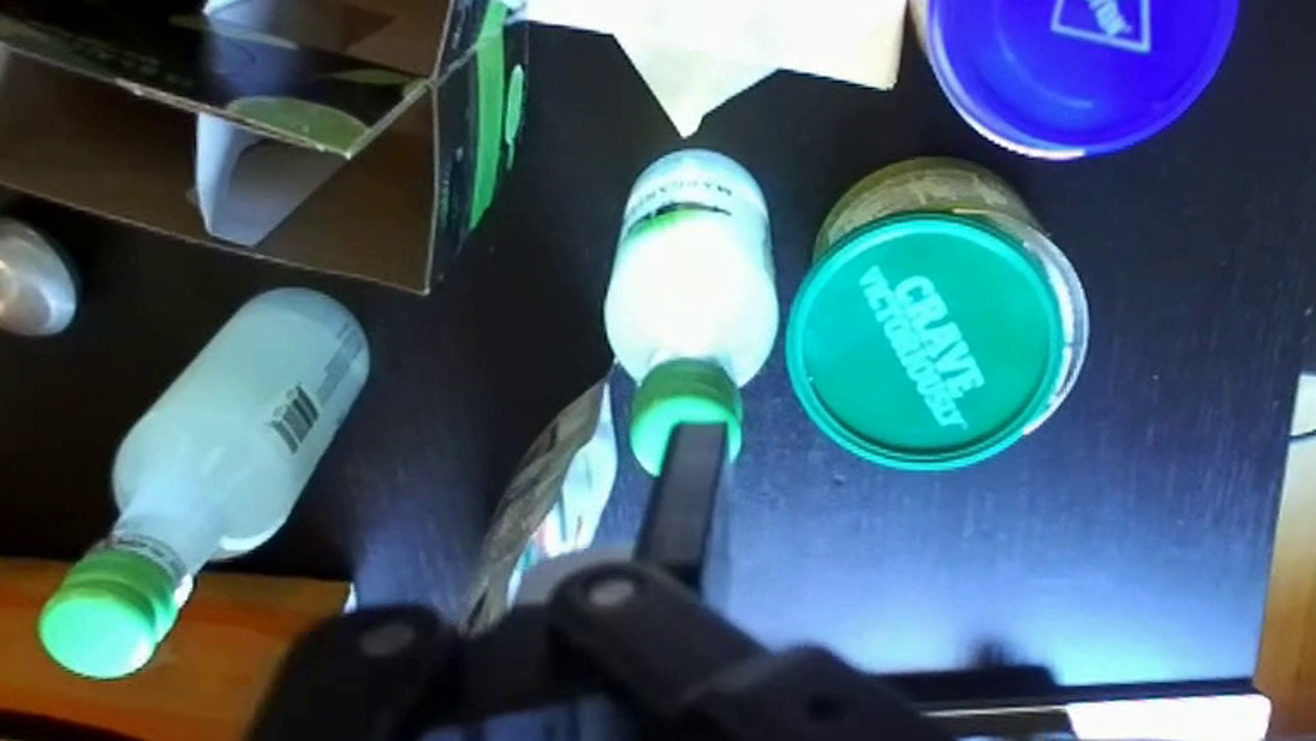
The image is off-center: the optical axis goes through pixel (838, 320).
Give the green lid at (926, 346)'s coordinates in the camera frame, in centimeters, with axes x right, y down, z forward.
(2.7, 0.7, 40.0)
